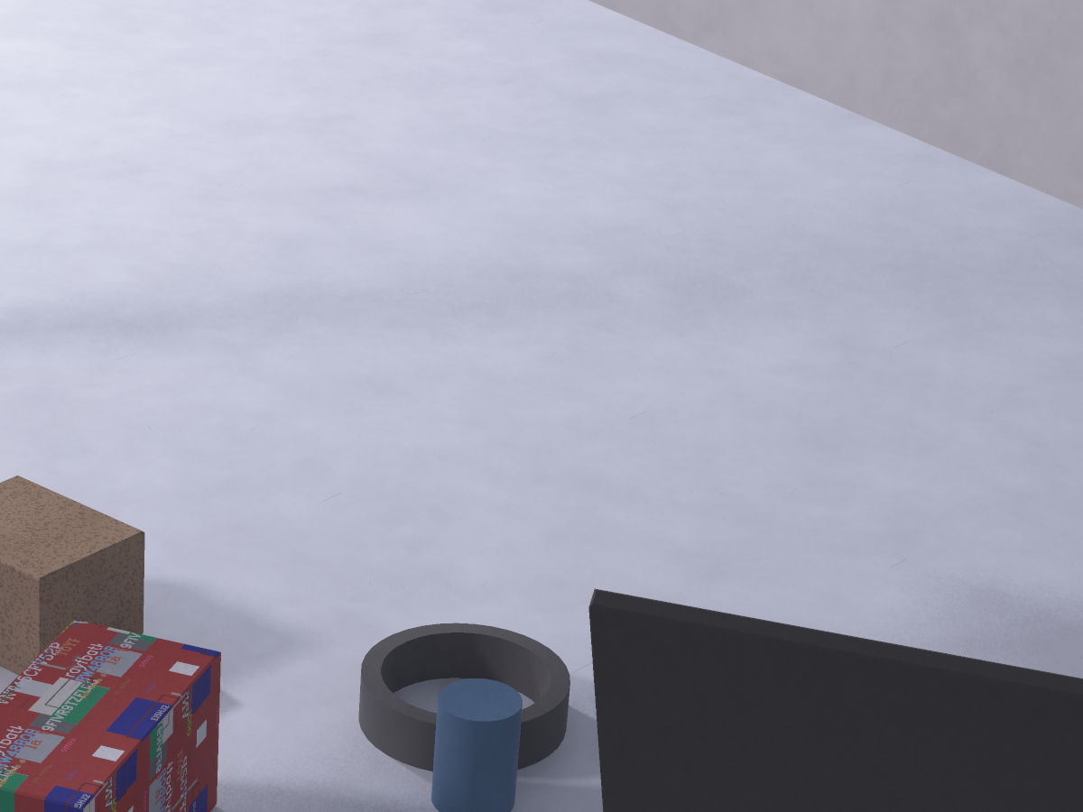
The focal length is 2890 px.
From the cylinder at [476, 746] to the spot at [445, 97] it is 0.97m.
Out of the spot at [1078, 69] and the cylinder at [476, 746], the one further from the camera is the spot at [1078, 69].
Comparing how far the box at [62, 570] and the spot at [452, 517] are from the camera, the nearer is the box at [62, 570].
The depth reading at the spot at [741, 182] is 1.98m.
